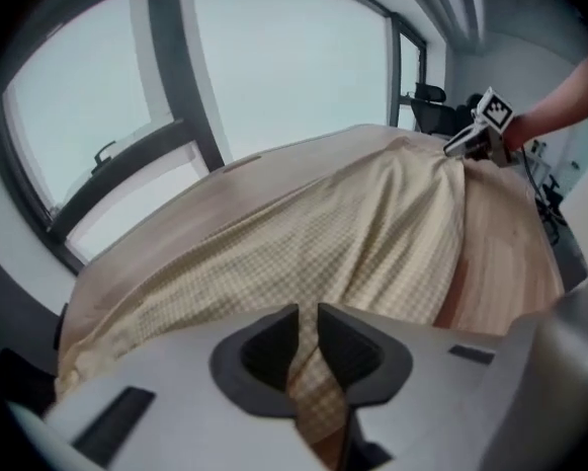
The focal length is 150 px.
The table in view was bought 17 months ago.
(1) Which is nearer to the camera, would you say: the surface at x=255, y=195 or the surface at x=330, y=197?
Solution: surface at x=330, y=197
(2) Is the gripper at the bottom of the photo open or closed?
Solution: The gripper is slightly open, with a narrow gap between its dark fingertips.
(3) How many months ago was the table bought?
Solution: The table was bought 17 months ago.
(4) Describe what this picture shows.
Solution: A wide-angle view from a gripper shows a checked cloth spread across a wooden table, with another hand-held gripper at its far end and large windows behind.
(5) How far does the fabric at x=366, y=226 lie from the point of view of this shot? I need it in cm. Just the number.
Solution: 16.1
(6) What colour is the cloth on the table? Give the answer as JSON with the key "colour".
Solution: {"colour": "beige"}
